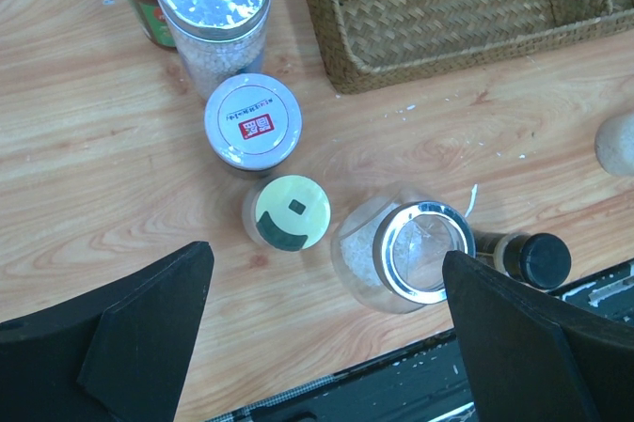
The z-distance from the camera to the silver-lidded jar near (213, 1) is 8 in.
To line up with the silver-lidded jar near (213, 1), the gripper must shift left.
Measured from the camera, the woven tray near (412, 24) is 15 in away.
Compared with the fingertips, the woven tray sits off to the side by 3 in right.
